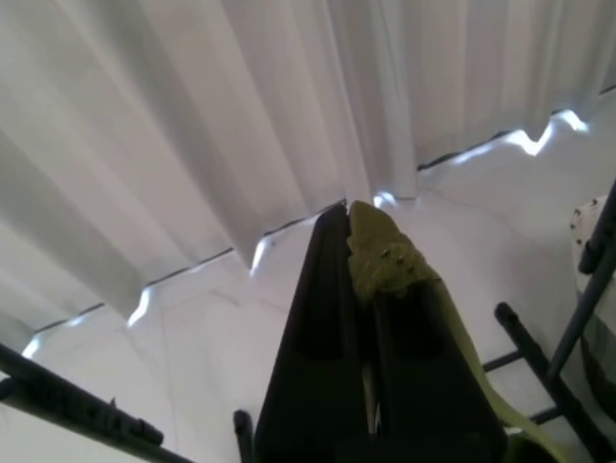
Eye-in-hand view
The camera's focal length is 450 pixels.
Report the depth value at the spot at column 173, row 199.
47.9 in
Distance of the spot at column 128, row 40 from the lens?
34.3 in
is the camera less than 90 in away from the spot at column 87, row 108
yes
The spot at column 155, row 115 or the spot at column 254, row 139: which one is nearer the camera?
the spot at column 155, row 115
